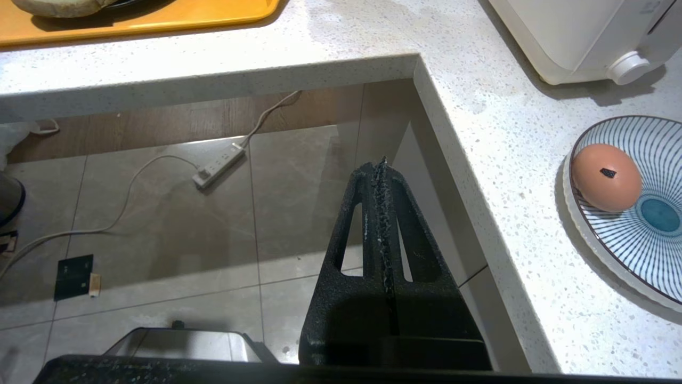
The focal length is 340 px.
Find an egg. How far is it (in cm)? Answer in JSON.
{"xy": [607, 177], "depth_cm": 26.1}
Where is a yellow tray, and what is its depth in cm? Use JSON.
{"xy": [27, 30], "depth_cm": 36.7}
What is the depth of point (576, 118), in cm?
33.4
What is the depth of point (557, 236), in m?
0.27
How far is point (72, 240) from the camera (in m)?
1.16
